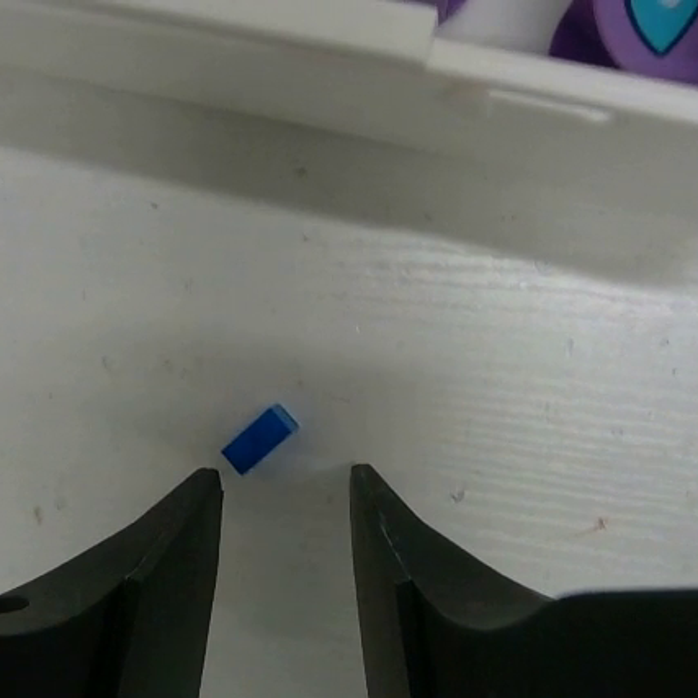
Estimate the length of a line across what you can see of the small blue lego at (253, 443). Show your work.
True span ≈ 1.8 cm
Edge pixels: (230, 463), (289, 414)
Span in the image = √((289 − 230)² + (463 − 414)²) = 77 px
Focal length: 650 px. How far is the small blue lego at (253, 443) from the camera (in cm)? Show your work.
Depth = focal length × true span / span in the image = 650 × 1.8 / 77 = 15.2 cm
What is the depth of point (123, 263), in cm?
15.6
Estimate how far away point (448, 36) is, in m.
0.138
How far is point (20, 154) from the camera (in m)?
0.157
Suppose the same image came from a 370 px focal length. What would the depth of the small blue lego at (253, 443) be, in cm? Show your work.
Depth = focal length × true span / span in the image = 370 × 1.8 / 77 = 8.6 cm
